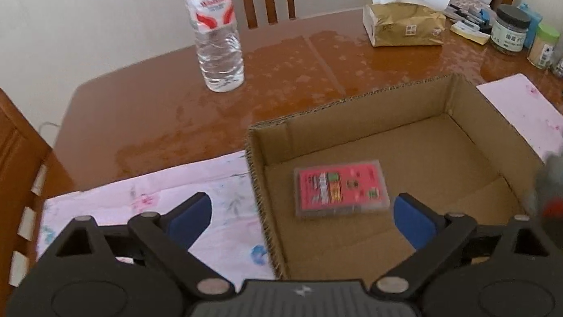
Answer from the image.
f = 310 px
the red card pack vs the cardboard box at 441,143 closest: the red card pack
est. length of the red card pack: 0.085 m
